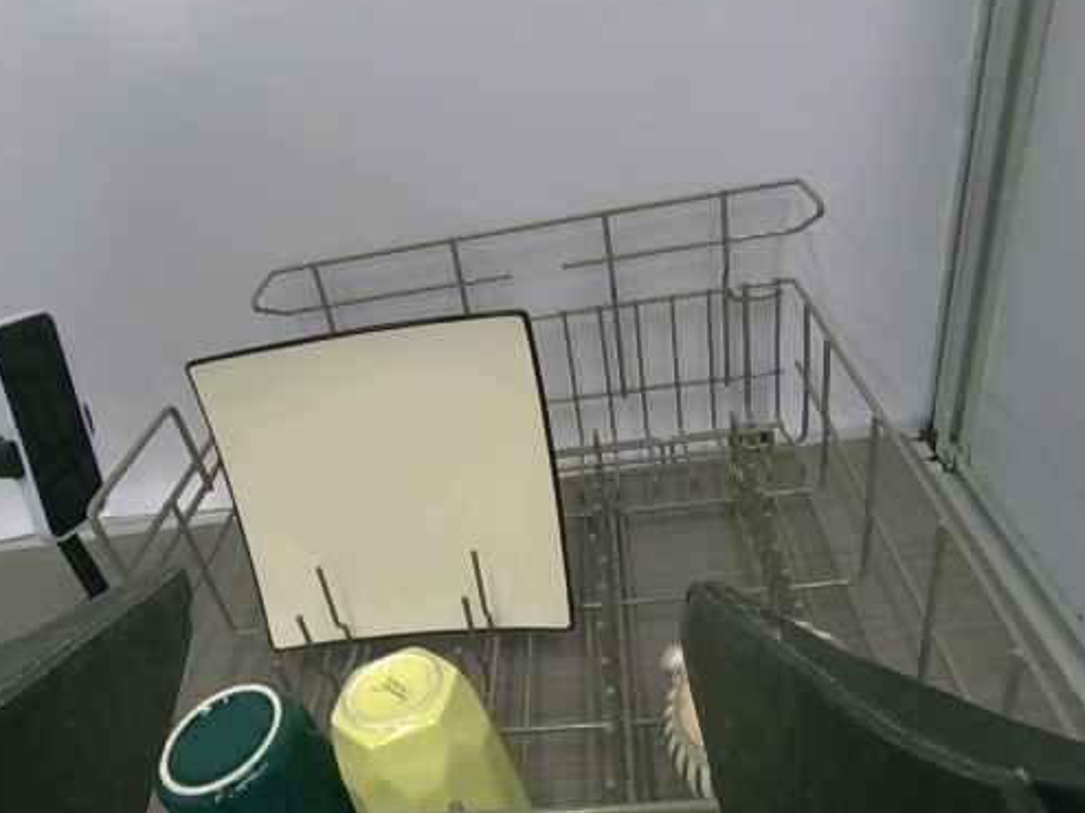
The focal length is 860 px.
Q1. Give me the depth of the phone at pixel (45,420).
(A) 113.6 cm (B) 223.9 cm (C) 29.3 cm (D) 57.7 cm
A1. (D)

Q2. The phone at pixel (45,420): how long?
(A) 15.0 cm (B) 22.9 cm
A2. (A)

